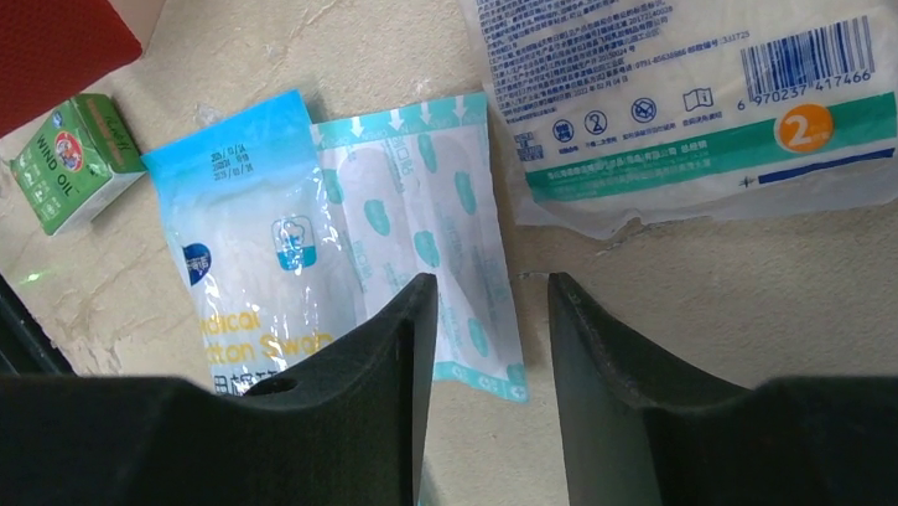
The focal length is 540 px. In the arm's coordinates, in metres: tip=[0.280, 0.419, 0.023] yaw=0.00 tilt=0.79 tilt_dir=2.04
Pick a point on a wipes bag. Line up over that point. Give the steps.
Wipes bag: at (697, 53)
Going straight down, the gripper lands at: (494, 280)
Offset right in the image ~ 0.050 m
Offset up in the image ~ 0.058 m
Image right, in the arm's axes = (cos(yaw), sin(yaw)) = (cos(0.00), sin(0.00)) = (1.000, 0.000)
Image up, in the arm's axes = (-sin(yaw), cos(yaw)) = (0.000, 1.000)
Move = offset right * image right + offset up * image up = 0.050 * (1.000, 0.000) + 0.058 * (0.000, 1.000) = (0.050, 0.058) m
Target = tip + move = (0.280, 0.419) + (0.050, 0.058) = (0.330, 0.477) m
Length of the move = sqrt(0.050**2 + 0.058**2) = 0.077 m
Lined up before moving (within 0.02 m)? 0.077 >= 0.02, so no
